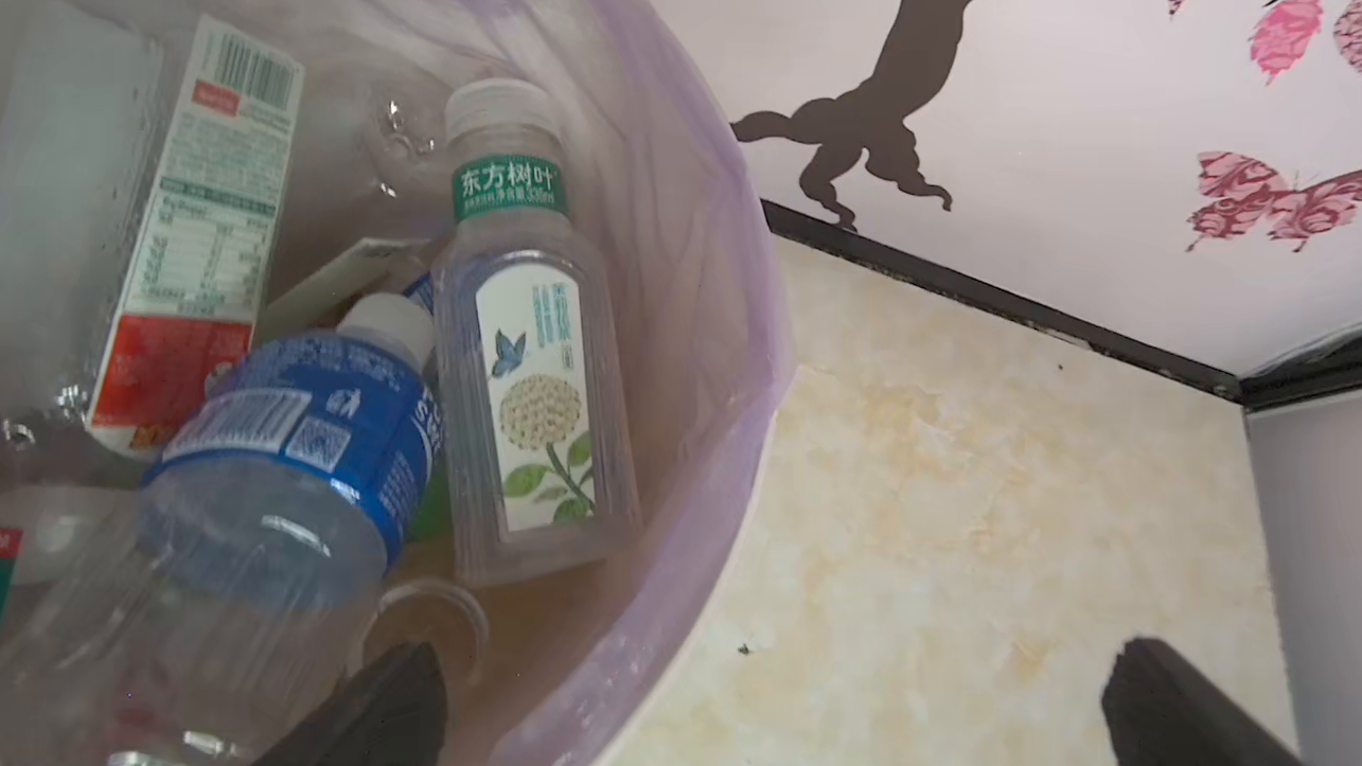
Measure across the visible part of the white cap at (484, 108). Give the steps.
Actual size ~ 3.9 cm
Endpoints: (446, 110), (554, 107)
Size in pixels = sqrt((554 - 446)**2 + (110 - 107)**2) = 108 px
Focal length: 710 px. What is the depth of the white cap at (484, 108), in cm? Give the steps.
Distance = focal length * actual size / size in pixels = 710 * 3.9 / 108 = 25.6 cm
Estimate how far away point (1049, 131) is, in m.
0.542
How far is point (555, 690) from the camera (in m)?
0.151
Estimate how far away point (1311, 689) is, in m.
0.716
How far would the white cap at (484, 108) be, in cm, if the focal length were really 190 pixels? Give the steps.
Distance = focal length * actual size / size in pixels = 190 * 3.9 / 108 = 6.9 cm
